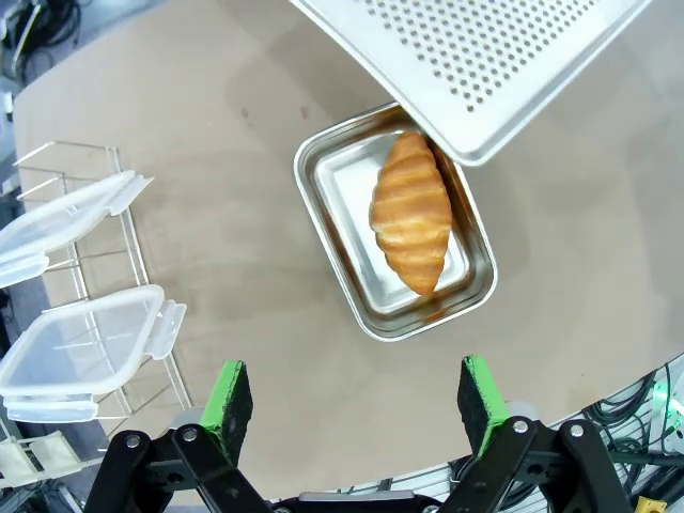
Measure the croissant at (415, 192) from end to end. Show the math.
Physical size ≈ 12.1 cm
Edges: (399, 276), (425, 142)
Size in the image = √((425 - 399)² + (276 - 142)²) = 136 px
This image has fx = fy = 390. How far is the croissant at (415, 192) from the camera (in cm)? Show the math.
Distance from the camera = focal length · physical size / size in the image = 390 · 12.1 / 136 = 34.7 cm
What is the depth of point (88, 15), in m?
1.177
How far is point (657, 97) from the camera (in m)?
0.333
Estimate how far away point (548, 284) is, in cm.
36.7
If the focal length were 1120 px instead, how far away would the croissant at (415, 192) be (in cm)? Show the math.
Distance from the camera = focal length · physical size / size in the image = 1120 · 12.1 / 136 = 99.6 cm
